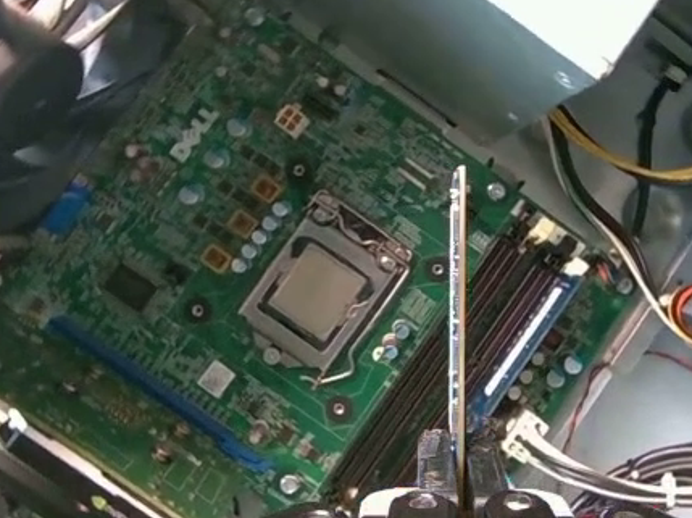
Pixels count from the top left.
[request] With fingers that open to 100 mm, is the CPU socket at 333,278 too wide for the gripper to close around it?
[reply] no
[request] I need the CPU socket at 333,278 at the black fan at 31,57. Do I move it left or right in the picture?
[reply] left
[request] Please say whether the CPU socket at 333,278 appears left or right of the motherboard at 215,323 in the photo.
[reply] right
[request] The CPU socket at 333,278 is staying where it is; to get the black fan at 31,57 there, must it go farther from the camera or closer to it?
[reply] farther
